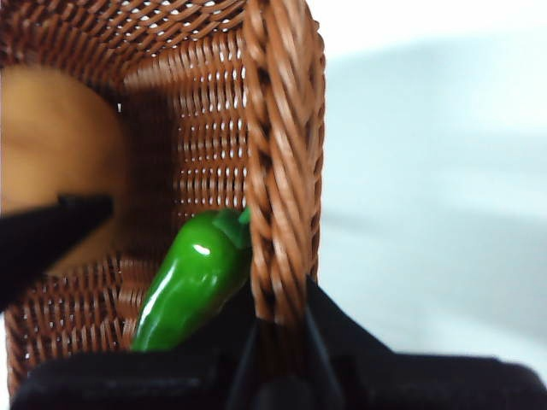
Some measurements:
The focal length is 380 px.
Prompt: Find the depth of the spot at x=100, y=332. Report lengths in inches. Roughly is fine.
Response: 9 inches

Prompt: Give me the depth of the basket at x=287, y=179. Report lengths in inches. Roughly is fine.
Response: 4 inches

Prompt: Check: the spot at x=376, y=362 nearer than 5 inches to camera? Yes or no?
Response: Yes

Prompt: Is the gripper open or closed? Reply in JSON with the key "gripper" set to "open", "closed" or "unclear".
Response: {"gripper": "unclear"}

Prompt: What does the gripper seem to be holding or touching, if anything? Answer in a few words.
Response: Seemingly the woven brown rim

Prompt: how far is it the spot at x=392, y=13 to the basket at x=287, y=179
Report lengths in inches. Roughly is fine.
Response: 11 inches

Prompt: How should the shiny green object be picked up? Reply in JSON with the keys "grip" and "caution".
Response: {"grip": "hold it gently around the middle of its body", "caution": "its surface looks smooth and may slip"}

